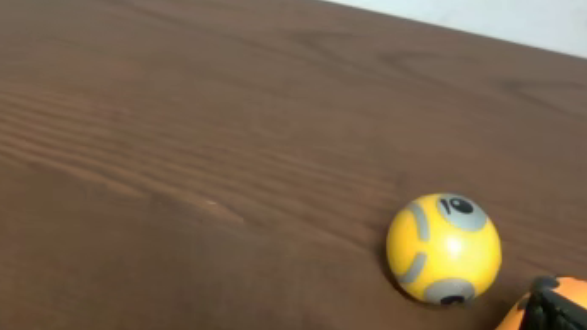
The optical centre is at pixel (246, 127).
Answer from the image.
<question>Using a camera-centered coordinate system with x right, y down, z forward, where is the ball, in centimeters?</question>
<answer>(9.8, 6.1, 27.2)</answer>
